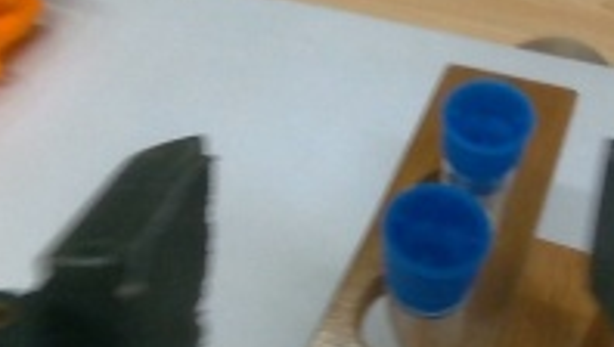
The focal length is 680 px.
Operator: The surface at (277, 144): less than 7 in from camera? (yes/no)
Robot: no
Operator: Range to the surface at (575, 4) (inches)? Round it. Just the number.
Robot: 14
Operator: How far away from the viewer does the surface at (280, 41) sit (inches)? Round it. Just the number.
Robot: 13
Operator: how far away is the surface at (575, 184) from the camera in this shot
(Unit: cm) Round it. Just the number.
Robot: 25
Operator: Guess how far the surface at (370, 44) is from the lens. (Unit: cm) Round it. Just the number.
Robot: 32
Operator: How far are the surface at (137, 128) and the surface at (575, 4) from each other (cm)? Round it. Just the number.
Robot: 23
